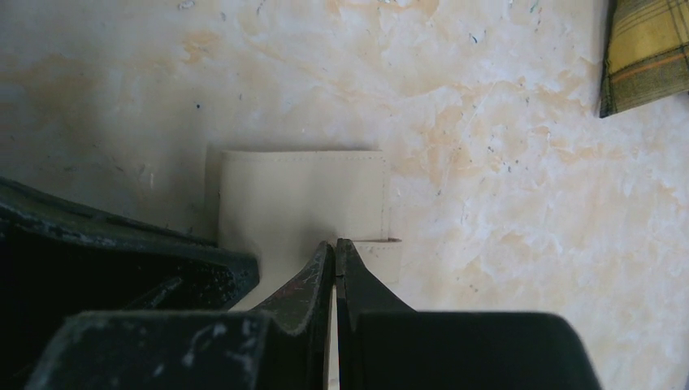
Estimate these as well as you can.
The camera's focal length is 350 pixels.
### Estimate the true distance between the spot at [473, 302] and the spot at [448, 227].
a. 2.1 in
b. 1.3 in
a.

### Estimate the true distance between the spot at [658, 172] and the spot at [275, 295].
a. 4.3 in
b. 9.2 in
c. 13.6 in
d. 6.3 in
c.

### Estimate the true distance between the spot at [617, 364] and the spot at [153, 201].
a. 31.7 in
b. 14.9 in
b.

